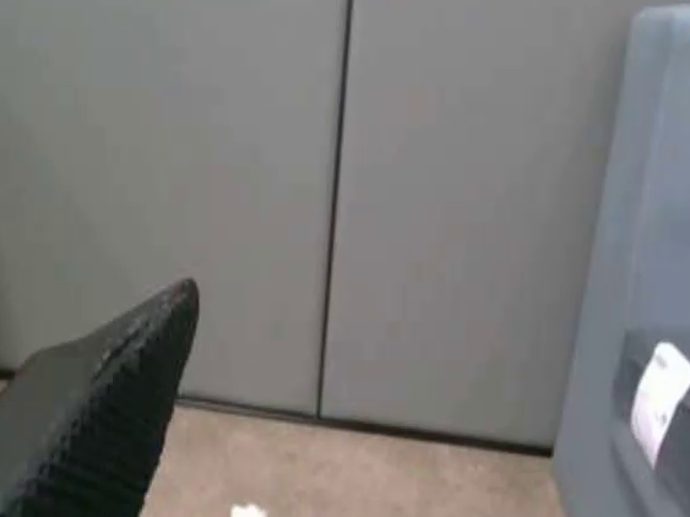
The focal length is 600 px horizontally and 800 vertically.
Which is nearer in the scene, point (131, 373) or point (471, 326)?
point (131, 373)

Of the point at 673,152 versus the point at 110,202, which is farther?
the point at 110,202

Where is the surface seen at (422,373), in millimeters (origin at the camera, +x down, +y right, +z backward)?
(149, 135, -1021)

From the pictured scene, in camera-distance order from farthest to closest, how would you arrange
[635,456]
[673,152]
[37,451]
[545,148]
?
1. [545,148]
2. [673,152]
3. [635,456]
4. [37,451]

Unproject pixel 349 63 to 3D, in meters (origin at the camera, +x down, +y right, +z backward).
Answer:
(-0.219, 0.010, -0.907)

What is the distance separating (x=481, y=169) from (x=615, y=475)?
39.9 cm

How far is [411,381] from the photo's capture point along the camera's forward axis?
102.6 centimetres

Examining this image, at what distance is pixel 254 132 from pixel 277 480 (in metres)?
0.403

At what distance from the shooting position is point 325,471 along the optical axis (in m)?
0.948

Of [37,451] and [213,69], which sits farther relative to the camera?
[213,69]

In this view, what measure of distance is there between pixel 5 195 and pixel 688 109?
1.005 m

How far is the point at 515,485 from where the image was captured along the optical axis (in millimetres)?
976

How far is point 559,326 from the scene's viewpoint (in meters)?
0.977

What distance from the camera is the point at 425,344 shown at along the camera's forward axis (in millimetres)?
1007

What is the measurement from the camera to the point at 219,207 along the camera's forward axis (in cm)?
97.7

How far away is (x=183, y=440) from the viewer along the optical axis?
97.0cm

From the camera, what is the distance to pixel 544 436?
1.032m

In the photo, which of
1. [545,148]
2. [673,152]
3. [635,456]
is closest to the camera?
[635,456]

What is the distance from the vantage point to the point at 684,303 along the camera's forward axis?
2.405 feet

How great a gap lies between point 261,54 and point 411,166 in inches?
10.10

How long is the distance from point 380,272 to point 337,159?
0.154m

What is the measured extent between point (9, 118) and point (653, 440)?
37.87 inches

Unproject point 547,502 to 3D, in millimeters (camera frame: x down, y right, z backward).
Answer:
(306, 337, -949)
